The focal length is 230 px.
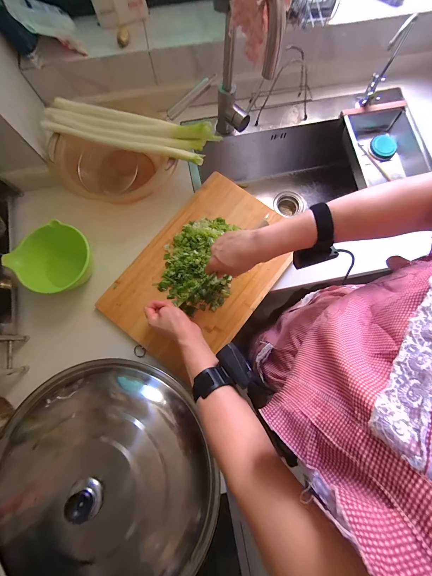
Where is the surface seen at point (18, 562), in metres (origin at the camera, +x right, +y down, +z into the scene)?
(-0.325, 0.452, 0.377)

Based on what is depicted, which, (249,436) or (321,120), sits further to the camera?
(321,120)

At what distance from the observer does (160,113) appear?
677mm

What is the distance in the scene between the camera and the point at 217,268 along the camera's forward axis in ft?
1.401

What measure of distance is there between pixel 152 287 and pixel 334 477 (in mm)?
473

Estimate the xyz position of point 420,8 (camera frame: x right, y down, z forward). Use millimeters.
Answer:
(519, -711, 582)

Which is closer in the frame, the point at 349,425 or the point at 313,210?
the point at 349,425

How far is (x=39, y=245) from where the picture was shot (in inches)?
19.67

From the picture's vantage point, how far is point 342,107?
712 mm

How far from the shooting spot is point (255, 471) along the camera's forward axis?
0.873 ft

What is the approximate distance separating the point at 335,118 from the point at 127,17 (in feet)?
2.005

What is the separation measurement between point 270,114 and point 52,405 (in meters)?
0.919

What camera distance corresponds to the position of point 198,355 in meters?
0.404

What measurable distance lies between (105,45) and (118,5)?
7.9cm

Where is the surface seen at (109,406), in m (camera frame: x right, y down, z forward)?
(-0.196, 0.219, 0.423)

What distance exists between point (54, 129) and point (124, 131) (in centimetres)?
16.4

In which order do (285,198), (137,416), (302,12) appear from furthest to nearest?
(285,198) > (302,12) > (137,416)

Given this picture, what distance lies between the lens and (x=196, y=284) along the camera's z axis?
548 mm

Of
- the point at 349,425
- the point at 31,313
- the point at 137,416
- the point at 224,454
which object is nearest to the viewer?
the point at 349,425

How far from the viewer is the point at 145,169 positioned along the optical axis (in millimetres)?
643

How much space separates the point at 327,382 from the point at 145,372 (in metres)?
0.337

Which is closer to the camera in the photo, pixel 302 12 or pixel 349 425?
pixel 349 425

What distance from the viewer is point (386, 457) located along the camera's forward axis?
14.7 centimetres
